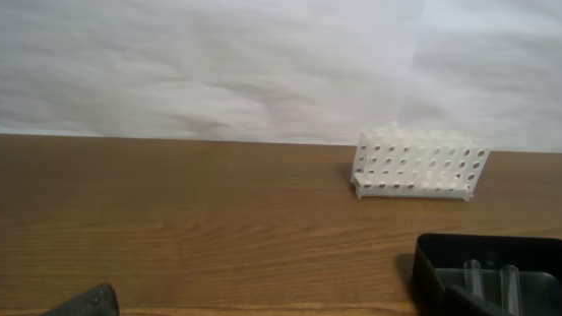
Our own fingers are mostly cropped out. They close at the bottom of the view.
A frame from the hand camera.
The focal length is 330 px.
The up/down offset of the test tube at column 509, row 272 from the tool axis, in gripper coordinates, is 7 inches down.
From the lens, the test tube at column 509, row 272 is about 14 inches away.
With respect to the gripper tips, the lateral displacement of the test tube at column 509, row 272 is 10 inches right.
